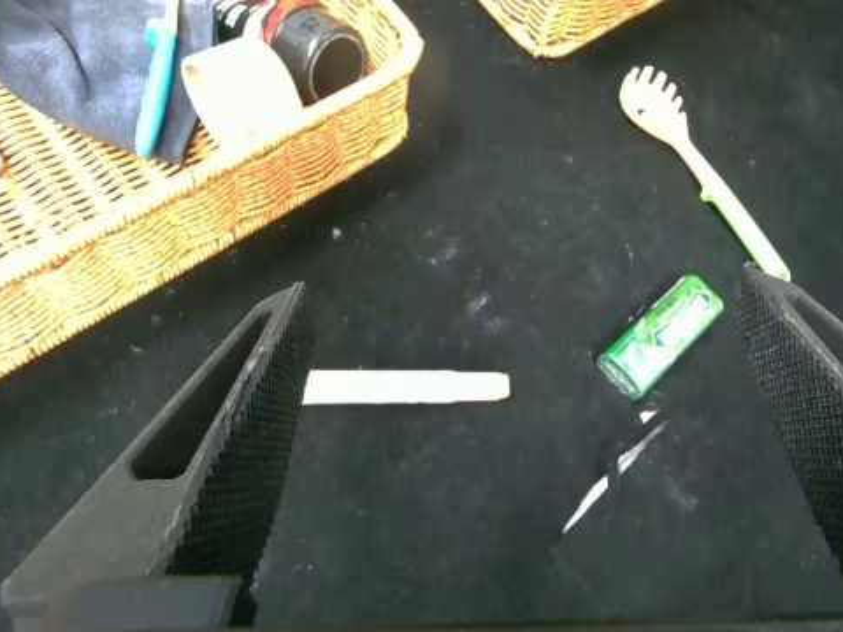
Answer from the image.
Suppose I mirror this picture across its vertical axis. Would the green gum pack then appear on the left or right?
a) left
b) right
a
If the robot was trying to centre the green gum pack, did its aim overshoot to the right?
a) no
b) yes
a
